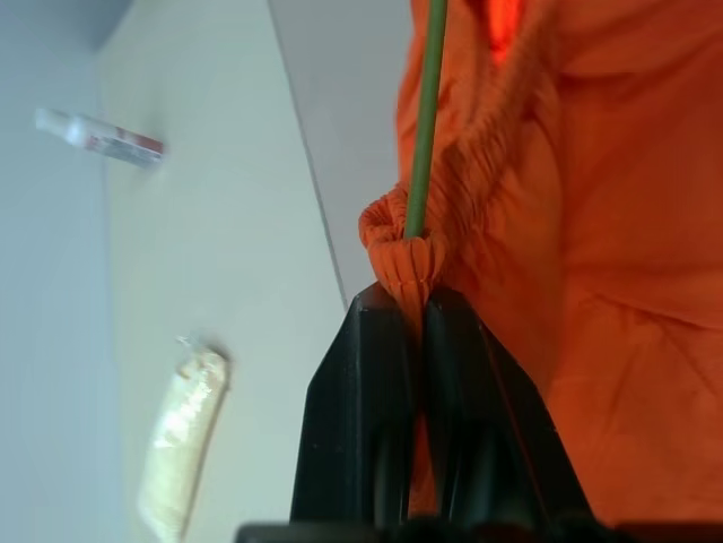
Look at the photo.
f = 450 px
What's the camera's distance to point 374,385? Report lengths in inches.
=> Looks like 2.5 inches.
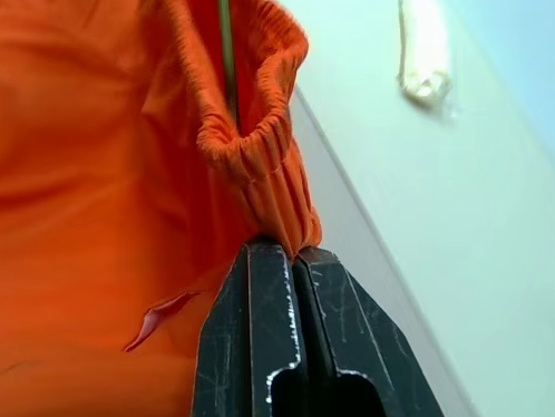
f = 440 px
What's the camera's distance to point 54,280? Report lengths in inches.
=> Looks like 7.5 inches.
